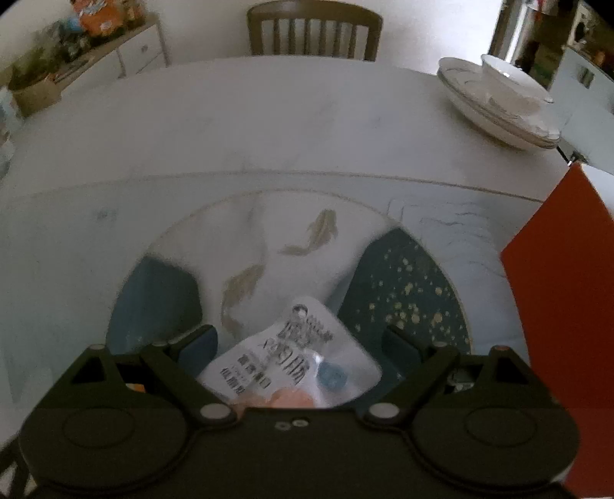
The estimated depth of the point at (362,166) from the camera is 0.226 meters.
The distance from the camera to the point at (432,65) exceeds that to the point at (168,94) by 0.462 meters.
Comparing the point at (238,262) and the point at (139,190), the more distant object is the point at (139,190).
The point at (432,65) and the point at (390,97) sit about 0.781 meters from each other.
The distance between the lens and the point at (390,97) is 0.291 meters.
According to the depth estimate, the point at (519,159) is 0.257 meters from the camera.
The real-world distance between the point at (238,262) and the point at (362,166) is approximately 0.132 meters.
